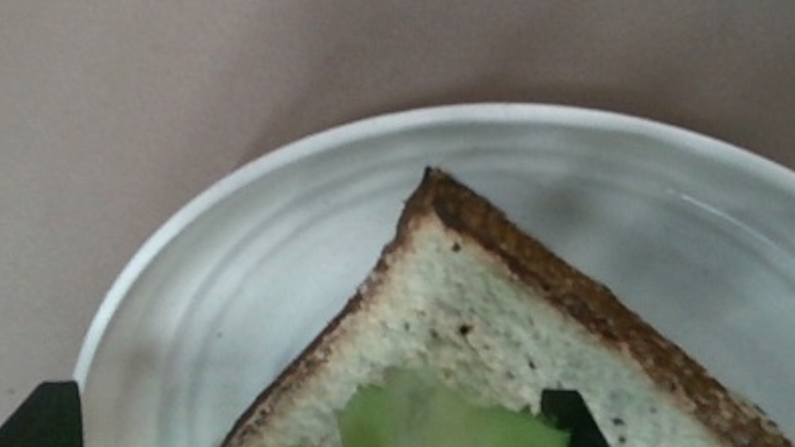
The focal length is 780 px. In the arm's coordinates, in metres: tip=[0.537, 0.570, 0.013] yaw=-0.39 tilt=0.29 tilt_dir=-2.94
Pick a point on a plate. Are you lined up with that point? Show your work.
Plate: pixel (781, 286)
Going straight down, the gripper lands at: (318, 404)
Offset right in the picture ≈ 0.092 m
Offset up in the picture ≈ 0.026 m
Picture right, in the arm's axes = (cos(yaw), sin(yaw)) = (cos(-0.39), sin(-0.39)) = (0.925, -0.380)
Picture up, in the arm's axes = (-sin(yaw), cos(yaw)) = (0.380, 0.925)
Move = offset right × picture right + offset up × picture up = 0.092 × (0.925, -0.380) + 0.026 × (0.380, 0.925) = (0.095, -0.011) m
Goal = tip + move = (0.537, 0.570) + (0.095, -0.011) = (0.632, 0.559) m
Distance to move = √(0.095² + (-0.011)²) = 0.096 m
Lined up (within 0.02 m)? 0.096 ≥ 0.02, so no
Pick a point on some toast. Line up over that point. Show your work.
Toast: pixel (465, 296)
Going straight down, the gripper lands at: (318, 404)
Offset right in the picture ≈ 0.031 m
Offset up in the picture ≈ 0.029 m
Picture right, in the arm's axes = (cos(yaw), sin(yaw)) = (cos(-0.39), sin(-0.39)) = (0.925, -0.380)
Picture up, in the arm's axes = (-sin(yaw), cos(yaw)) = (0.380, 0.925)
Move = offset right × picture right + offset up × picture up = 0.031 × (0.925, -0.380) + 0.029 × (0.380, 0.925) = (0.040, 0.015) m
Goal = tip + move = (0.537, 0.570) + (0.040, 0.015) = (0.577, 0.585) m
Distance to move = √(0.040² + 0.015²) = 0.043 m
Lined up before the move (within 0.02 m)? 0.043 ≥ 0.02, so no
